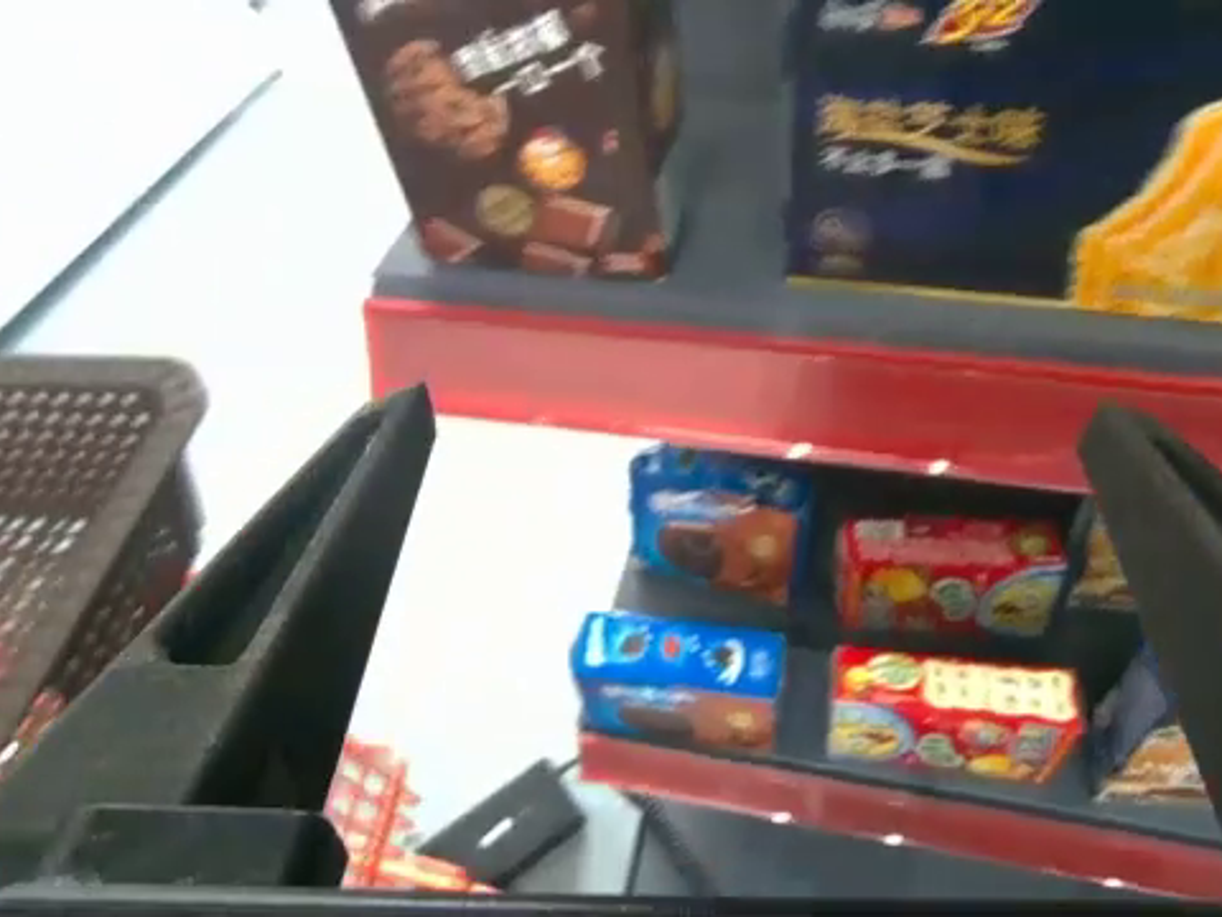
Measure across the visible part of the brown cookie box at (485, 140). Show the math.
True size ~ 8.8 cm
Endpoints: (383, 140), (665, 140)
Size in pixels = 665 - 383 = 282 px
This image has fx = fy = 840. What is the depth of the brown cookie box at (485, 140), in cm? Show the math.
Distance = focal length * true size / size in pixels = 840 * 8.8 / 282 = 26.2 cm
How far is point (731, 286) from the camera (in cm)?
27.8
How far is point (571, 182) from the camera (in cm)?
25.6
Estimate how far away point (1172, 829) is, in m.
0.523
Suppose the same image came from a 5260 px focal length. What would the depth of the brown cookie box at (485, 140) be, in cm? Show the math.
Distance = focal length * true size / size in pixels = 5260 * 8.8 / 282 = 164.1 cm
